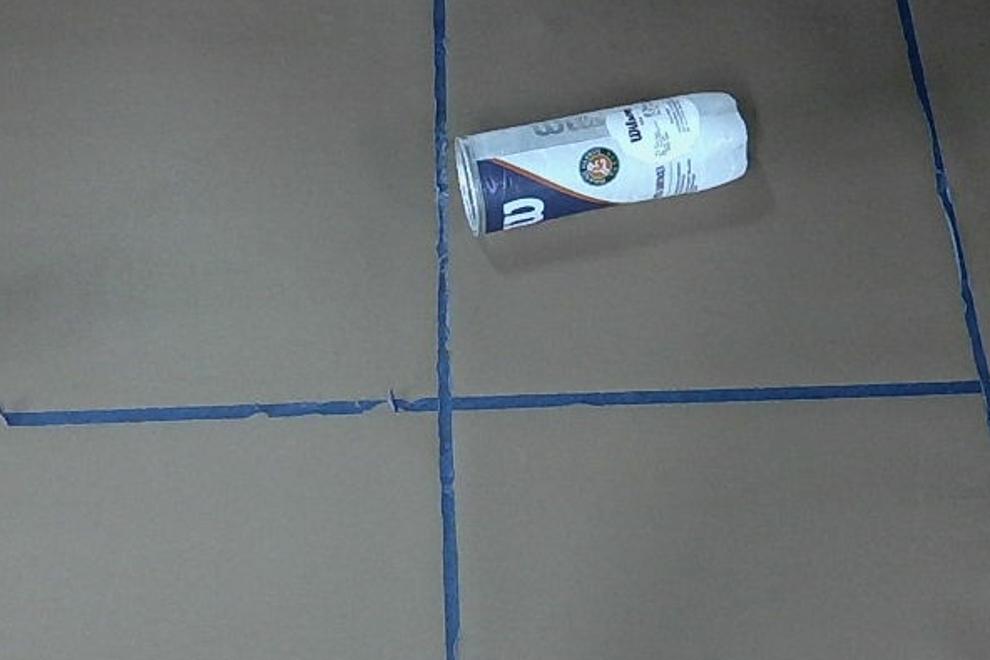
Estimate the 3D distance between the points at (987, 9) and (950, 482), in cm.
43.1
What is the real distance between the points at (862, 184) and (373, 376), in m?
0.415
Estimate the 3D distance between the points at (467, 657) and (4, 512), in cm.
33.1
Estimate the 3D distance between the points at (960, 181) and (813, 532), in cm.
31.7
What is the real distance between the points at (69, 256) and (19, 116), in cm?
13.6
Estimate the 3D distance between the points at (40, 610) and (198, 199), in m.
0.314
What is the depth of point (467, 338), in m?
0.852
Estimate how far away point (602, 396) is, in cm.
84.1
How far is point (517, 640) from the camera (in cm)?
77.1
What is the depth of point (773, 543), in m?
0.805
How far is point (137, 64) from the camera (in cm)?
93.9
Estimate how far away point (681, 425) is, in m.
0.837
